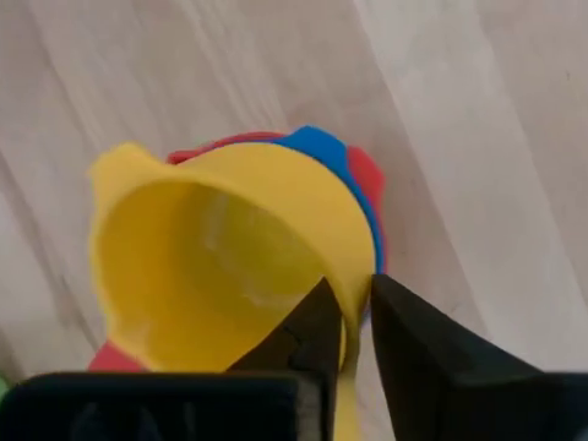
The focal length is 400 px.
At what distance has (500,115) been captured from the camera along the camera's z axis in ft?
0.562

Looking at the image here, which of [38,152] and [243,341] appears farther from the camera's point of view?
[38,152]

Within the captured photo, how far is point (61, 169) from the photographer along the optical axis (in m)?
0.201

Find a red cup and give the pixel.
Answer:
(364, 178)

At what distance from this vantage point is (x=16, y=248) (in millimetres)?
210

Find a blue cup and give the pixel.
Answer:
[325,146]

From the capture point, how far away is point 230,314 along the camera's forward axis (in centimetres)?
14.6

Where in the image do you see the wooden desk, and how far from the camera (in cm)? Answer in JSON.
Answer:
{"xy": [534, 184], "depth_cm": 17.3}

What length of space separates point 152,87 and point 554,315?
217mm

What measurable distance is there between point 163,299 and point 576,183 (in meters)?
0.179

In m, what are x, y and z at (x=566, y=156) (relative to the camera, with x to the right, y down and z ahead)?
(0.121, -0.029, 0.170)

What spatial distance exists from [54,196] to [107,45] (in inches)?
3.08

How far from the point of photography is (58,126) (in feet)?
0.651

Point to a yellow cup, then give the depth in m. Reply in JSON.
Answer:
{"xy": [221, 265], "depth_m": 0.149}

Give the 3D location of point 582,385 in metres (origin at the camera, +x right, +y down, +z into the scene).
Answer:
(0.025, 0.014, 0.033)

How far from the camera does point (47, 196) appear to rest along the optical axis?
204mm

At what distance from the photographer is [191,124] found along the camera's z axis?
0.622ft

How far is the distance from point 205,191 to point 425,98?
10.6 cm

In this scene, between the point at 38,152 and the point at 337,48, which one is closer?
the point at 337,48

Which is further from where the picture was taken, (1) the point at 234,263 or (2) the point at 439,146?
(2) the point at 439,146

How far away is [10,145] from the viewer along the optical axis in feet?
0.666
